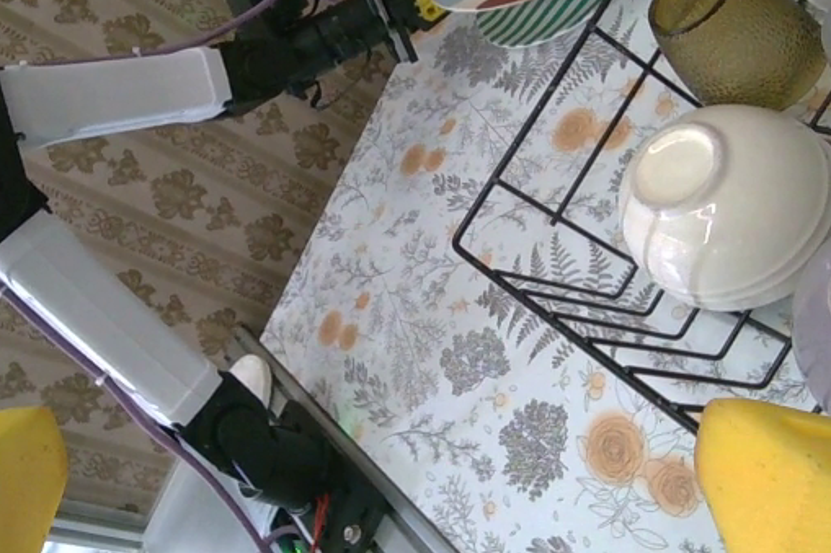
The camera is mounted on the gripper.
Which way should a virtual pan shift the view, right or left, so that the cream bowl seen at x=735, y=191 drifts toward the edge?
left
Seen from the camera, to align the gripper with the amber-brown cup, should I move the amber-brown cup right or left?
left
